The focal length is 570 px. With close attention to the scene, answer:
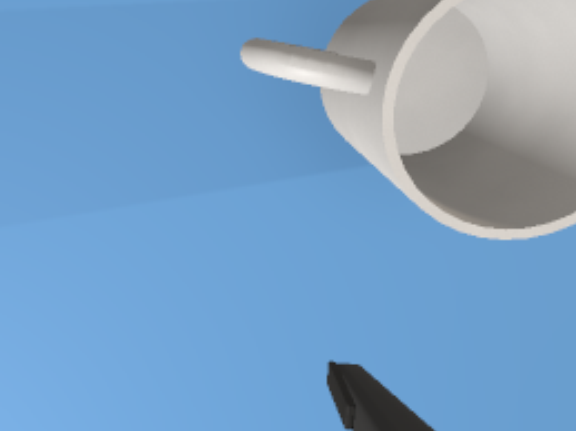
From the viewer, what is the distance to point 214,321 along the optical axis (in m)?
0.28

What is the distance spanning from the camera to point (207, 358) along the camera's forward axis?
11.10 inches

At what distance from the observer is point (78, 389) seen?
0.919ft

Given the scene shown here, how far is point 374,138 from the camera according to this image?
166mm

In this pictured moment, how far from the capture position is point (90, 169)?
9.67 inches

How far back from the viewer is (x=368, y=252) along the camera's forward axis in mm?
273

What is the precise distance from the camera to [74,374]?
27.7cm

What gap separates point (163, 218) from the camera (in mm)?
257

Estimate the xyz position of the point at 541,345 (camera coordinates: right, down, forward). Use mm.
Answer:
(116, 60, 297)

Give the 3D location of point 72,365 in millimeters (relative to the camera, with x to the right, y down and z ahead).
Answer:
(-107, 74, 275)
